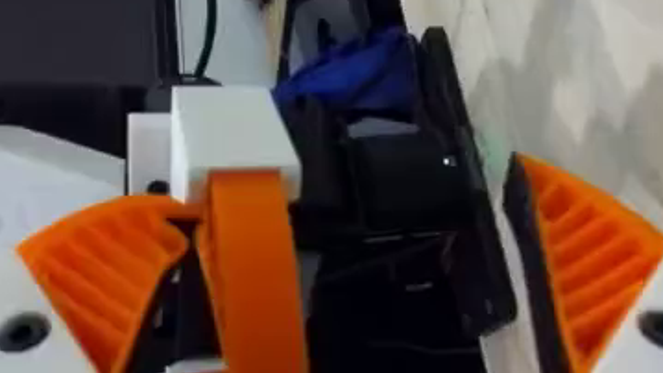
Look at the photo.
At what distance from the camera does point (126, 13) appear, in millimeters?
Around 2544 mm.
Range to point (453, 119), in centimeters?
Depth: 42.3 cm.
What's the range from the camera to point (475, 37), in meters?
It's about 0.398 m away.
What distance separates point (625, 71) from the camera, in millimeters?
It's about 262 mm away.
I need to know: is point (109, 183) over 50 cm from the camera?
No.
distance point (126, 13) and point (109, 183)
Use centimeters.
Just about 244.3 cm.
